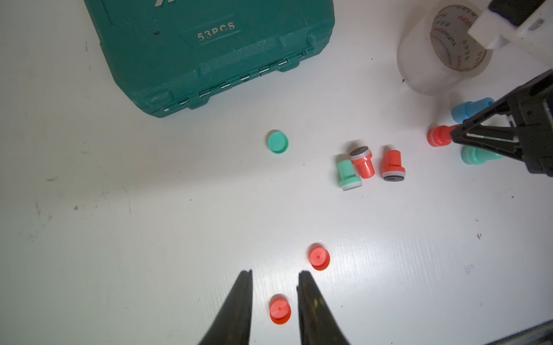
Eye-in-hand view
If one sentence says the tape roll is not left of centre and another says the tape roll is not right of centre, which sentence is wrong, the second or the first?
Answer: The second
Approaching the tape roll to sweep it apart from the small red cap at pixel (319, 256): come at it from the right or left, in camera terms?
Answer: Left
